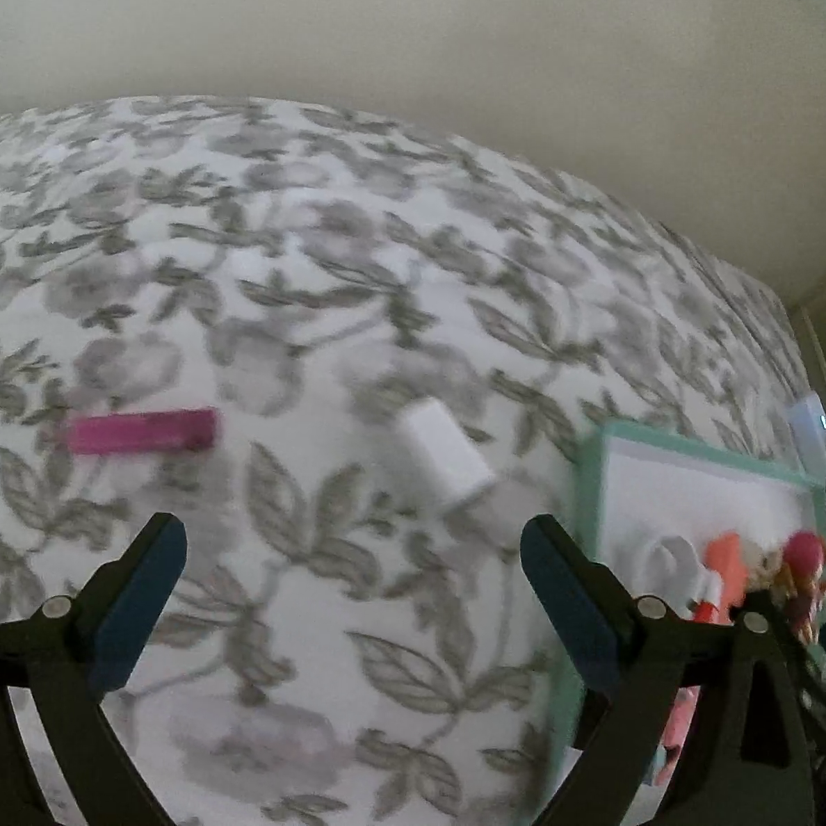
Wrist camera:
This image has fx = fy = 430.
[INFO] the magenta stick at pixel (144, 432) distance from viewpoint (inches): 7
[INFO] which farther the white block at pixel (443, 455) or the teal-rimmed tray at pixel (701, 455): teal-rimmed tray
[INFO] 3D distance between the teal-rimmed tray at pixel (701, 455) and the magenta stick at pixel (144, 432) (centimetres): 31
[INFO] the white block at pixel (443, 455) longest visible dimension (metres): 0.04
